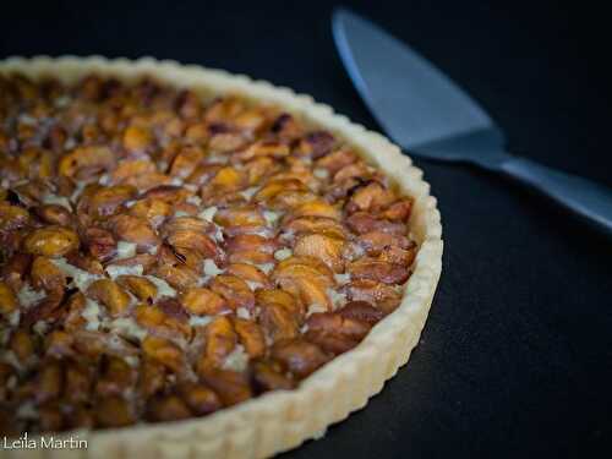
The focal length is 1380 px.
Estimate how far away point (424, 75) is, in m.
0.797
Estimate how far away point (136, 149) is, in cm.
68.3
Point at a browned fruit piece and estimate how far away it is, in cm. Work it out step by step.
Location: (316, 227)
Edges: (283, 224), (344, 229)
Size in the image = √((344 − 283)² + (229 − 224)²) = 61 px
Real size ≈ 2.8 cm
Depth = focal length × real size / size in the image = 1380 × 2.8 / 61 = 63.3 cm
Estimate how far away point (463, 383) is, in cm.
61.2
